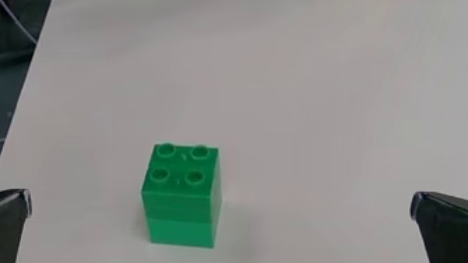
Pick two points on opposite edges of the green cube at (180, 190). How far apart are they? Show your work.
Real size: about 4.6 cm
Endpoints: (180, 146), (180, 245)
Size in the image = 245 - 146 = 99 px
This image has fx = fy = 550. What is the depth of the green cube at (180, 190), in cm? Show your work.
Distance from the camera = focal length * real size / size in the image = 550 * 4.6 / 99 = 25.6 cm
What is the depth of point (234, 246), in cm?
25.7
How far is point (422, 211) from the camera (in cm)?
9.8
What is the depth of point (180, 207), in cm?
24.5
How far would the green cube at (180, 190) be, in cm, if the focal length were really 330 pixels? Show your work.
Distance from the camera = focal length * real size / size in the image = 330 * 4.6 / 99 = 15.3 cm
